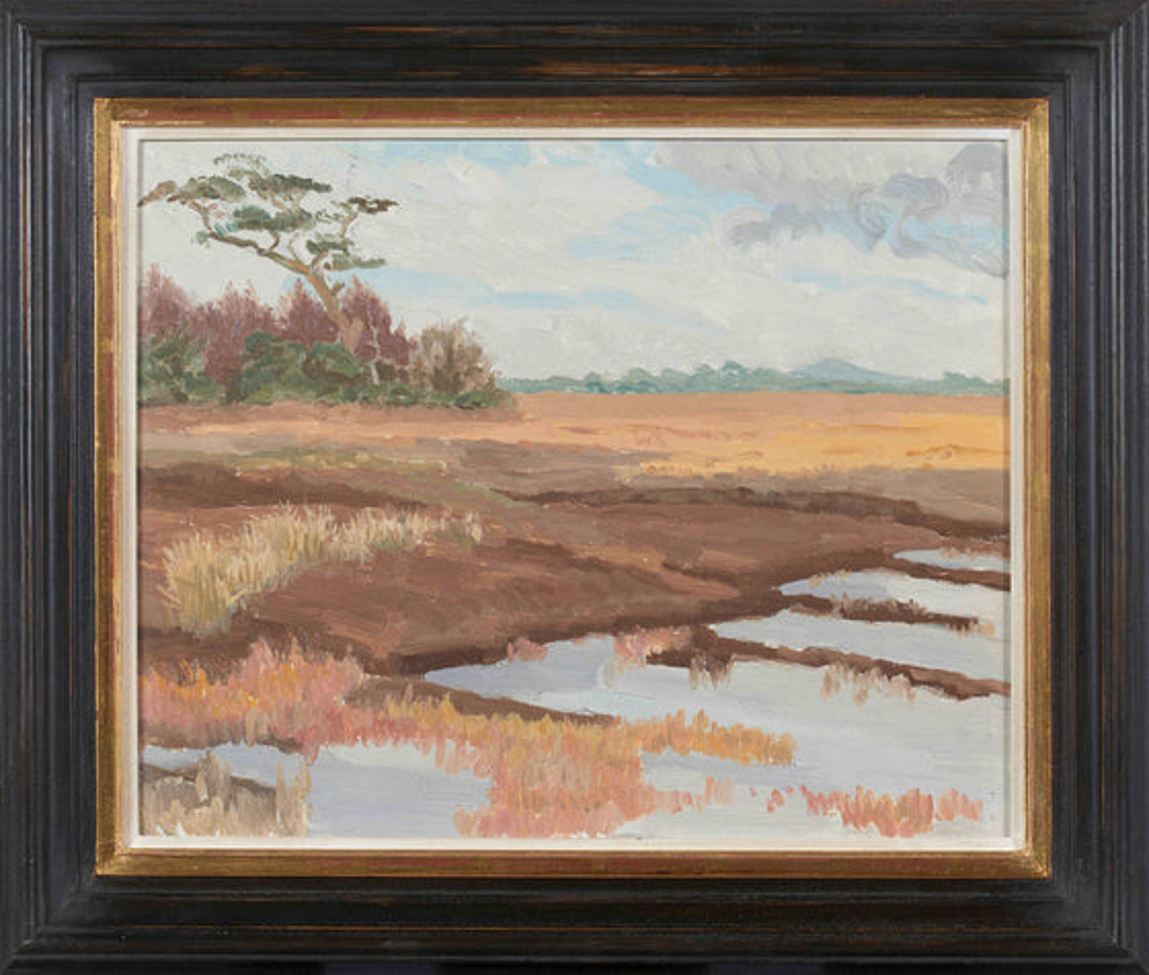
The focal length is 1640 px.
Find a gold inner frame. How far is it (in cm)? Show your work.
Position in the image: (579, 113)
Endpoints: (95, 458), (1047, 516)
Size in pixels = √((1047 − 95)² + (516 − 458)²) = 954 px
Physical size ≈ 54.9 cm
Distance = focal length × physical size ÷ size in pixels = 1640 × 54.9 ÷ 954 = 94.4 cm
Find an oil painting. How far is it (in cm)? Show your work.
Position in the image: (577, 491)
Endpoints: (134, 466), (1014, 503)
Size in pixels = √((1014 − 134)² + (503 − 466)²) = 881 px
Physical size ≈ 50.9 cm
Distance = focal length × physical size ÷ size in pixels = 1640 × 50.9 ÷ 881 = 94.8 cm
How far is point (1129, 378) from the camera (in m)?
0.940
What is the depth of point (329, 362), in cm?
94.6
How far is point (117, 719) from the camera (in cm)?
94.7
